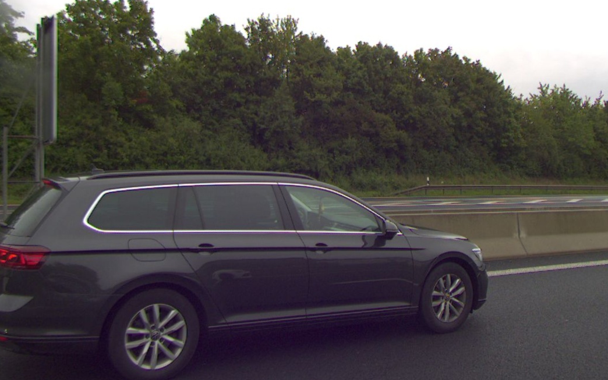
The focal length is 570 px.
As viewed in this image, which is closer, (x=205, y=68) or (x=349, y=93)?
(x=205, y=68)

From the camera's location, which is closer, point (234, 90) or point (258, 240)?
point (258, 240)

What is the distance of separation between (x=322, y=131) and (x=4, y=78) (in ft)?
73.6

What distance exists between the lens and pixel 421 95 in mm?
51735

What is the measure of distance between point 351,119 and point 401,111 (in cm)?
603

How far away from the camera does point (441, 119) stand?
161 feet

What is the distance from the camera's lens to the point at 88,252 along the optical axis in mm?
3834

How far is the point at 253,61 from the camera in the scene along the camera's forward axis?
134ft

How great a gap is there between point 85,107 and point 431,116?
29.1 meters

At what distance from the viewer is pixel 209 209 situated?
4465mm

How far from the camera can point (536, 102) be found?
68.3 m

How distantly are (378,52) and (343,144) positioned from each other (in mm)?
11196

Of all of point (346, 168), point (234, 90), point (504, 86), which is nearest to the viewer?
point (234, 90)

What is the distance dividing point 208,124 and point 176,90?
3.12 meters

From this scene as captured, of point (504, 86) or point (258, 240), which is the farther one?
point (504, 86)

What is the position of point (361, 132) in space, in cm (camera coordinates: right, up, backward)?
(448, 433, -4456)

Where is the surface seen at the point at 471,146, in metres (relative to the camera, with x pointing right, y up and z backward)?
(15.85, 3.93, -53.95)

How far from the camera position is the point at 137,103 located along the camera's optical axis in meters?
36.1

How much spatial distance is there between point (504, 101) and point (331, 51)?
1943cm

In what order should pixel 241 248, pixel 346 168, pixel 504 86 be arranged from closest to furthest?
pixel 241 248
pixel 346 168
pixel 504 86

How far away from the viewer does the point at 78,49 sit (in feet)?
113

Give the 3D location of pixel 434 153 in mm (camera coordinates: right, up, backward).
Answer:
(11272, 3068, -49529)

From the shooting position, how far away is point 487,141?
5526 cm
